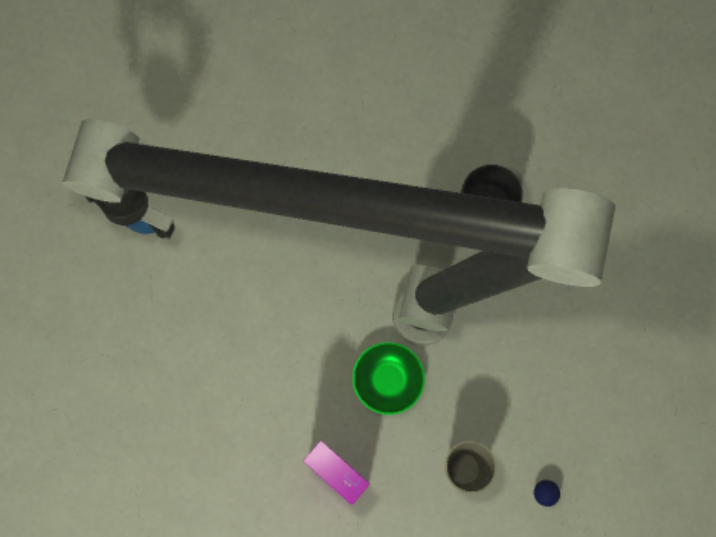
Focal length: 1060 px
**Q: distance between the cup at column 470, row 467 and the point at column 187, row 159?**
2.4 ft

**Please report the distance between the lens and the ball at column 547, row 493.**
5.2 ft

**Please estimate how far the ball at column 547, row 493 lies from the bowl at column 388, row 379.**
0.9 ft

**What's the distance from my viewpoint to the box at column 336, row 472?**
4.8 ft

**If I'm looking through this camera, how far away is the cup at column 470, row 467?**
5.3 ft

